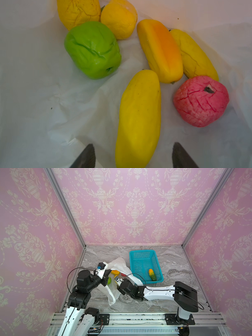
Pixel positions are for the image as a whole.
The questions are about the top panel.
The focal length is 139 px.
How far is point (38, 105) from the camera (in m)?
0.187
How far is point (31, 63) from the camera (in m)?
0.211
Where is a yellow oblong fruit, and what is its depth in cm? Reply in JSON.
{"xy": [138, 122], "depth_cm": 15.5}
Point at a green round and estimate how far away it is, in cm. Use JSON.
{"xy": [93, 50], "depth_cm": 17.9}
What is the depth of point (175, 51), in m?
0.226
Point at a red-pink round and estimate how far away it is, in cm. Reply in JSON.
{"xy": [201, 101], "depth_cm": 18.5}
